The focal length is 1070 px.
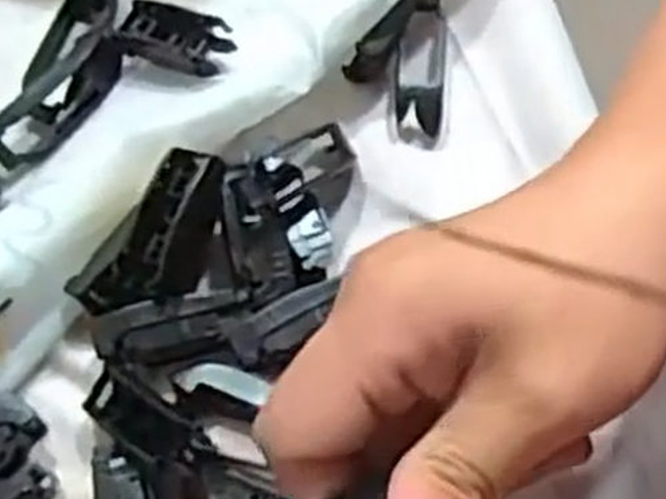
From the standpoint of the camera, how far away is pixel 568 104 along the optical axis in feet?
1.241

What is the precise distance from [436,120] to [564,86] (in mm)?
48

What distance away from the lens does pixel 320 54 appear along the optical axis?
36.3cm

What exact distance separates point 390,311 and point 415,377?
14 millimetres

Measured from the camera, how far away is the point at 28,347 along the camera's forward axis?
346 millimetres

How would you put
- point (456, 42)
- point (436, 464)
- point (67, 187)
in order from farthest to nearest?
point (456, 42) → point (67, 187) → point (436, 464)

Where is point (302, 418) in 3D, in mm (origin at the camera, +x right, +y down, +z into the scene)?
(-6, 35, 220)

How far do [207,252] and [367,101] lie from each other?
0.253 ft

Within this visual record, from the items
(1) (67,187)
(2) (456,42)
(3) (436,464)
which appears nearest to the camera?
(3) (436,464)

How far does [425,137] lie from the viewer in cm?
37.2

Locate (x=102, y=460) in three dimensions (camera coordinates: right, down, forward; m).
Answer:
(-0.069, 0.064, 0.321)

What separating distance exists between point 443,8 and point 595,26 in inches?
30.04

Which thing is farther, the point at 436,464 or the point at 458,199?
the point at 458,199

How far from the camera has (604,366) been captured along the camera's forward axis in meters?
0.213

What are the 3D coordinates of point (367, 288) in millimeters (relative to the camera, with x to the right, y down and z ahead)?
(7, 8, 223)

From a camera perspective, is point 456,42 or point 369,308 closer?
point 369,308

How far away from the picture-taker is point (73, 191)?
13.43 inches

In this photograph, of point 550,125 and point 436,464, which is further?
point 550,125

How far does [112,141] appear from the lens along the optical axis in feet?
1.148

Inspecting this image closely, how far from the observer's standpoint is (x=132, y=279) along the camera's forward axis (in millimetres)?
338

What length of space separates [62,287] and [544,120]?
0.172 meters

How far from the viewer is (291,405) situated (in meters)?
0.222

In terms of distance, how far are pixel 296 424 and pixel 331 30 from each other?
0.581ft
